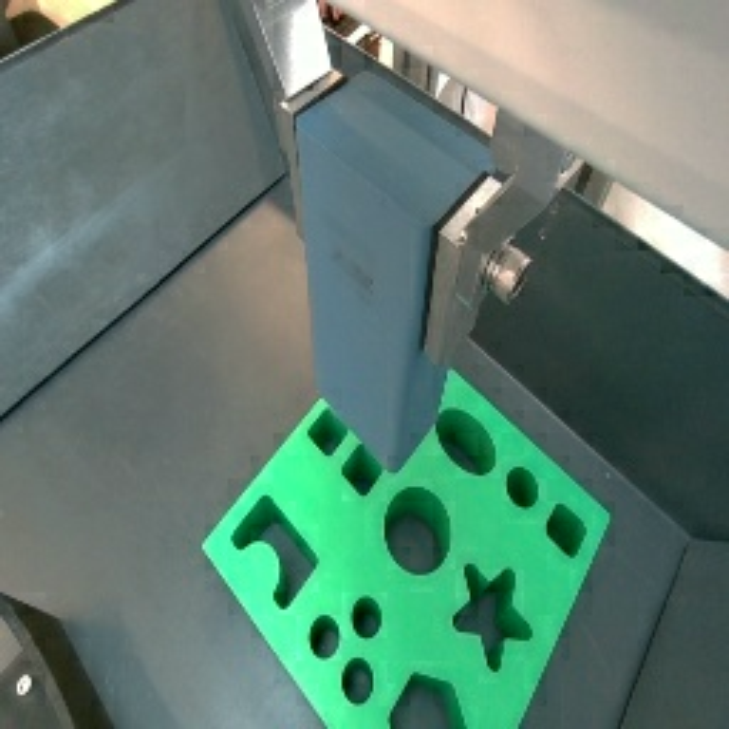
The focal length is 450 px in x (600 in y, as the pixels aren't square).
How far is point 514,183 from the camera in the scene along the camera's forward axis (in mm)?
100

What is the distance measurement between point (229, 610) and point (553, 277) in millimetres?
349

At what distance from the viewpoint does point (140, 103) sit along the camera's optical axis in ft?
1.625

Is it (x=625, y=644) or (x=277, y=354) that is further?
(x=277, y=354)

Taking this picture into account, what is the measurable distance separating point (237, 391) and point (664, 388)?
38.2cm

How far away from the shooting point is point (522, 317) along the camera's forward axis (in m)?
0.428

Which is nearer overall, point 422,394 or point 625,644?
point 422,394

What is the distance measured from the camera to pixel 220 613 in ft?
1.193

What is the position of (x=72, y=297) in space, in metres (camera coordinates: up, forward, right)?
(0.053, 0.465, -0.299)

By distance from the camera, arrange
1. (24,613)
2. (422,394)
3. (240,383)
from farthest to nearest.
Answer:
(240,383)
(24,613)
(422,394)

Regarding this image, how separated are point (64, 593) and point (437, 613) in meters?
0.307

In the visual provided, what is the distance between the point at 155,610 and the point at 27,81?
15.92 inches

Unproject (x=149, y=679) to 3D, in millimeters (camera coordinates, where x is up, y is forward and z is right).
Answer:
(-184, 343, -161)

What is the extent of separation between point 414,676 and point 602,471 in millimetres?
237

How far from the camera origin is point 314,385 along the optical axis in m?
0.454

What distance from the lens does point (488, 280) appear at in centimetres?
11.3

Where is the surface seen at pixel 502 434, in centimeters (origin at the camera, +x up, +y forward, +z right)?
(-4.5, 37.8, 12.5)

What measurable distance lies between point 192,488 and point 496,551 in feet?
0.881

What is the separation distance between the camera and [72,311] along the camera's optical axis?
1.524 feet

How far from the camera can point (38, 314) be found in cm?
45.0

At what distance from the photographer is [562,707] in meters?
0.337

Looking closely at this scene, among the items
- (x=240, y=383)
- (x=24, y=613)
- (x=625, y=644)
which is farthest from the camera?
(x=240, y=383)

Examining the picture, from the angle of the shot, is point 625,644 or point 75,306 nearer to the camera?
point 625,644
